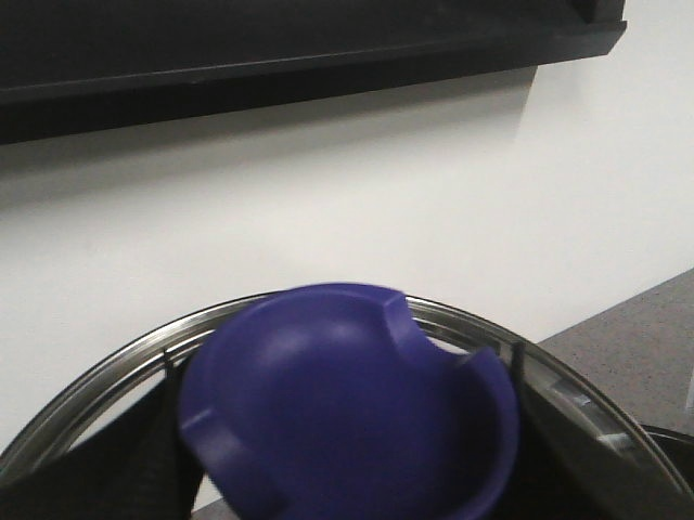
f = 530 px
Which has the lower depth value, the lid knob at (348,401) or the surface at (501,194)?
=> lid knob at (348,401)
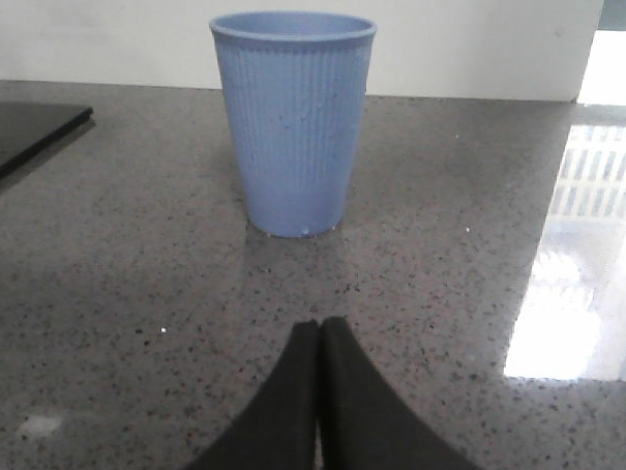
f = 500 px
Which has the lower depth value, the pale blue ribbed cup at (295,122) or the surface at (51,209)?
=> pale blue ribbed cup at (295,122)
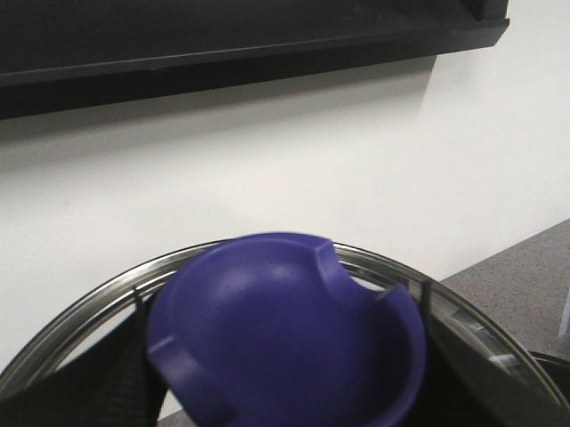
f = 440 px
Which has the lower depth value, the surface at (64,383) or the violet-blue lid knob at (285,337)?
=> surface at (64,383)
